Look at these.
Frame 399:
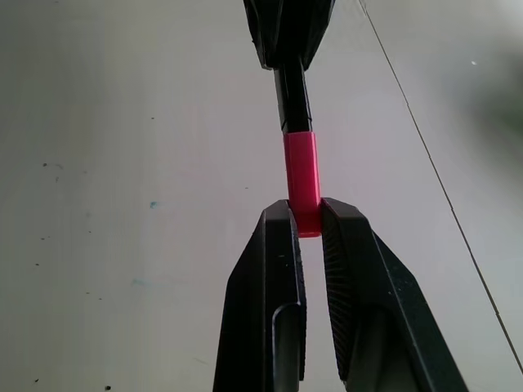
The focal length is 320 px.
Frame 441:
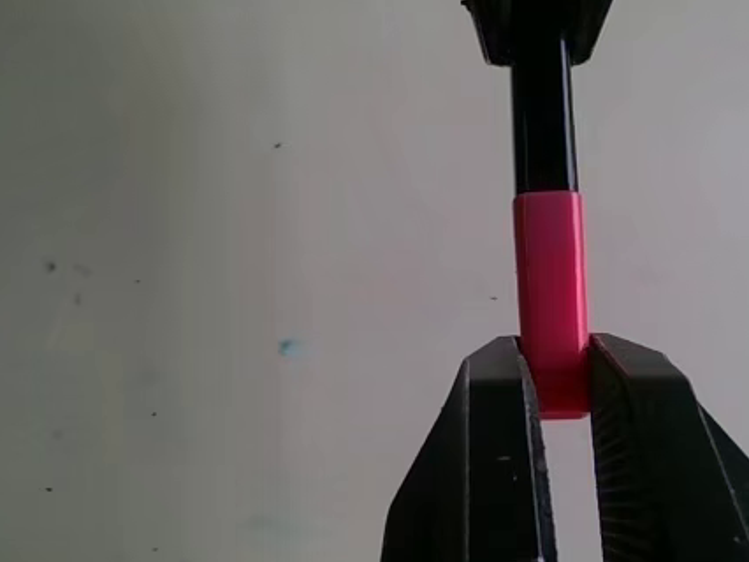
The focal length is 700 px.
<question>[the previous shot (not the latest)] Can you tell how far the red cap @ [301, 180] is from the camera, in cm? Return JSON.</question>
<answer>{"result_cm": 9.9}</answer>
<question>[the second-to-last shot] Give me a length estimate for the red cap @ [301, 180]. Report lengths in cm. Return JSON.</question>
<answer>{"result_cm": 3.3}</answer>
